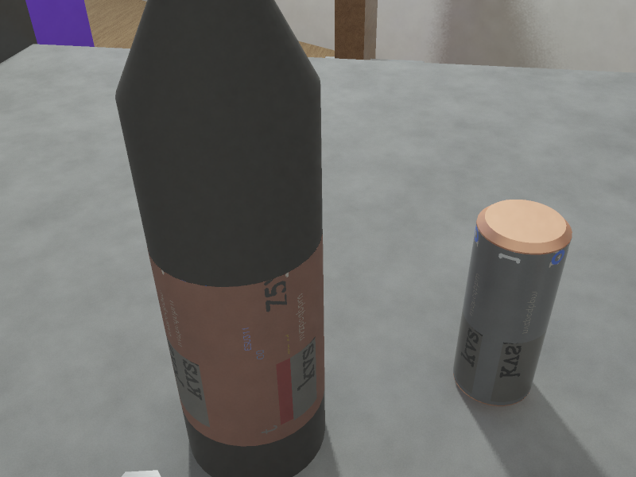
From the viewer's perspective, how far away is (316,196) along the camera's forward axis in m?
0.286

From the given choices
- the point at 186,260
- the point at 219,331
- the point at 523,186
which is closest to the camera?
the point at 186,260

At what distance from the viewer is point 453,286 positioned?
518 mm

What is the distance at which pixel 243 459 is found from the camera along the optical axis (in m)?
0.353

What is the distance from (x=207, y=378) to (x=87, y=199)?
1.257ft

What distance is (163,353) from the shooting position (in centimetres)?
46.0

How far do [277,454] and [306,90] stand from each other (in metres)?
0.211

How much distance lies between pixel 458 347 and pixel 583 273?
0.586ft

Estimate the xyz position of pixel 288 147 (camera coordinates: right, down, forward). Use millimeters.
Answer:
(-12, -37, 253)

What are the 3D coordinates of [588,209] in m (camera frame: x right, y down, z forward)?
(0.265, -0.028, 0.610)

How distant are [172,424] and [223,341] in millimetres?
139

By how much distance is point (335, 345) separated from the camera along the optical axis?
0.464 meters

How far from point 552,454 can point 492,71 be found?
0.658 metres

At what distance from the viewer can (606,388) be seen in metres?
0.427

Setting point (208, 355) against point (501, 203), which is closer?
point (208, 355)

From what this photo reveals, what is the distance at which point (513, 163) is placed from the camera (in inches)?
27.07

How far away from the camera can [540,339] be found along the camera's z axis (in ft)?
1.265

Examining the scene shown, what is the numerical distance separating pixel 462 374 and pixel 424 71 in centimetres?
61.0

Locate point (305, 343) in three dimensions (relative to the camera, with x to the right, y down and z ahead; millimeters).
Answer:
(-6, 54, 323)

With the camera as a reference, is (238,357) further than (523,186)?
No

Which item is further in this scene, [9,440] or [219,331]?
[9,440]

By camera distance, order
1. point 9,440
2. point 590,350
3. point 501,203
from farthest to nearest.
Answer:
point 590,350 > point 9,440 > point 501,203

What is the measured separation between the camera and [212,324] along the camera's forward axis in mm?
294
